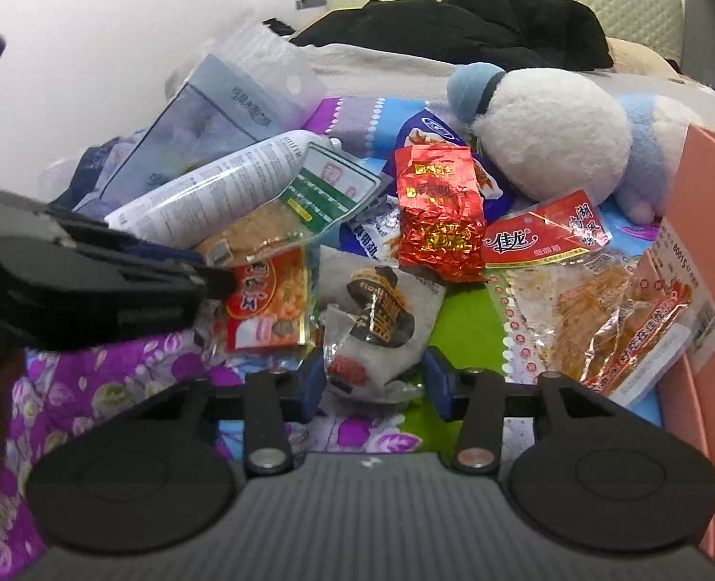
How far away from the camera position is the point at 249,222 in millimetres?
258

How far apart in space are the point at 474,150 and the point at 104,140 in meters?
1.23

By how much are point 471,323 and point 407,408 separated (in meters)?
0.06

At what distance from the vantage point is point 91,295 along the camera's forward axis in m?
0.07

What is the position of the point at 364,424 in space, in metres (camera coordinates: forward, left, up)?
(0.159, -0.003, -0.063)

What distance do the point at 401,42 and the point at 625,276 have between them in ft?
1.65

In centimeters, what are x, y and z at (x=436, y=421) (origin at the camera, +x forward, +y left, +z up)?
(15.1, -3.5, -6.0)

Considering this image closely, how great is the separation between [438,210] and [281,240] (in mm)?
102

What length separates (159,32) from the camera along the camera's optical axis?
967 mm

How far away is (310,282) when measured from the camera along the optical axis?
0.715 feet

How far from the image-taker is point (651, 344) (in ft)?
0.40

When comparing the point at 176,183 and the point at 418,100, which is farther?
the point at 418,100

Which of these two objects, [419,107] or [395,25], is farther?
[395,25]

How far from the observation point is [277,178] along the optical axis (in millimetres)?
292

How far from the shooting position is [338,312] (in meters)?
0.14

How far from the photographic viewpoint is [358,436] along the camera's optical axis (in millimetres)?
154

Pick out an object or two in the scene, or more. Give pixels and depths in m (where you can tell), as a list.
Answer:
- red foil packet (439,213): 0.216 m
- orange box (706,204)
- red-orange bean packet (267,300): 0.209 m
- clear spicy-strip bag (592,319)
- white-and-brown snack packet (381,319): 0.141 m
- red flat packet (544,238): 0.229 m

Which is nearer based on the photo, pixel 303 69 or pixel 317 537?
pixel 317 537
